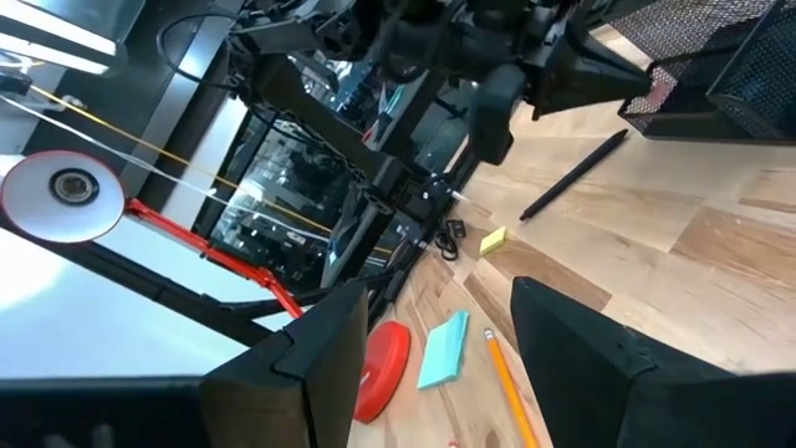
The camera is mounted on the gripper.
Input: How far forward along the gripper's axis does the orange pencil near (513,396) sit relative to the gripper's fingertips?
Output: 16.2 centimetres
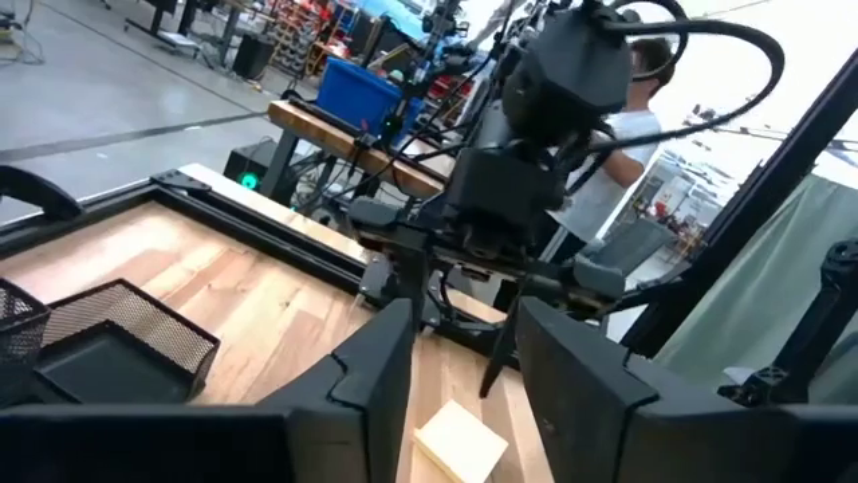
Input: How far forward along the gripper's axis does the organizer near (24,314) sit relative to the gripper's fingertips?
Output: 11.6 centimetres
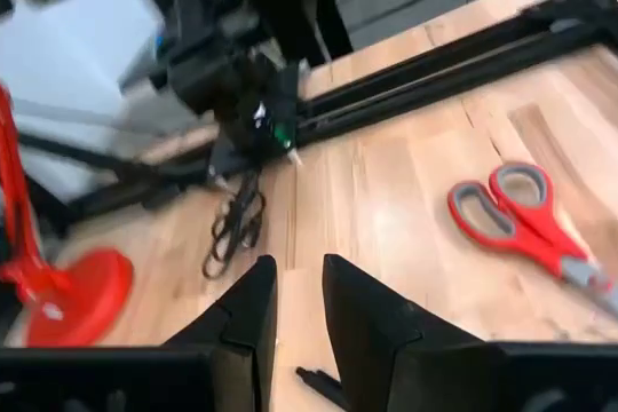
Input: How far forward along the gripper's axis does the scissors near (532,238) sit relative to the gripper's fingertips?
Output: 13.0 centimetres
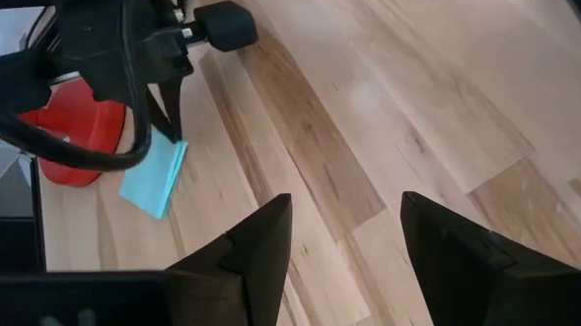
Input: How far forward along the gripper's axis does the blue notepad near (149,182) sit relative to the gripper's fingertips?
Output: 19.1 centimetres
